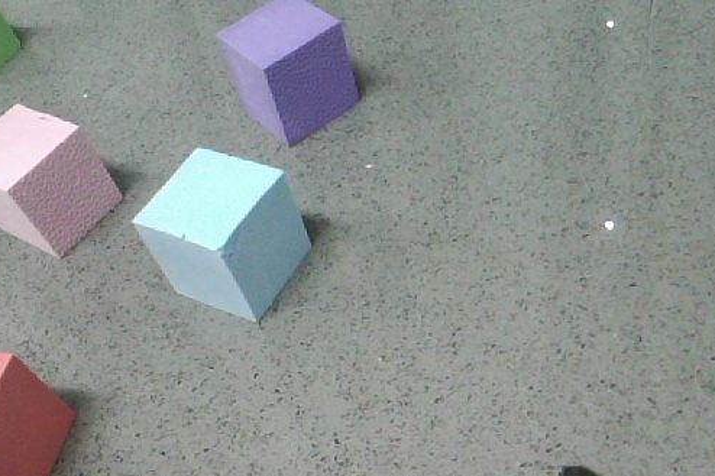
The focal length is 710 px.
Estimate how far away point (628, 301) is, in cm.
35.5
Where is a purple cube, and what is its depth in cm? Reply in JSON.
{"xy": [285, 51], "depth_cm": 43.0}
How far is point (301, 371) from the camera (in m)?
0.368
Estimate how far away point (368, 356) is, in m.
0.366
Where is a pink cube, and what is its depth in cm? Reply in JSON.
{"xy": [34, 172], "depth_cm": 41.3}
